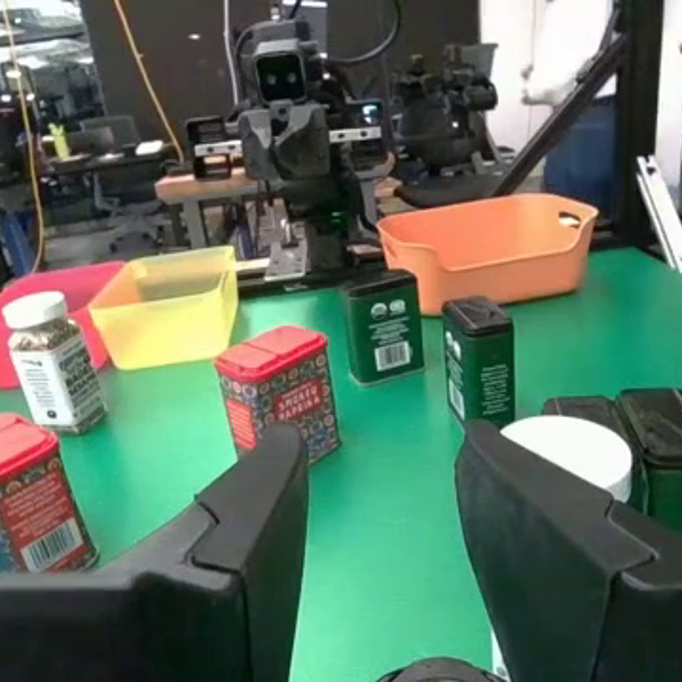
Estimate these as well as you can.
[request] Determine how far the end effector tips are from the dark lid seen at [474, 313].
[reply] 14.4 in
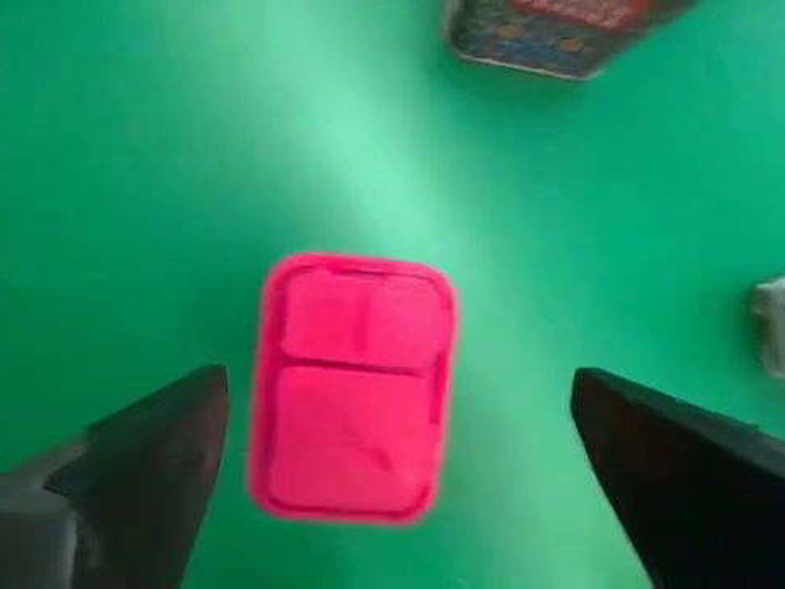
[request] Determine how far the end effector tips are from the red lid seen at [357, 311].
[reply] 0.8 in
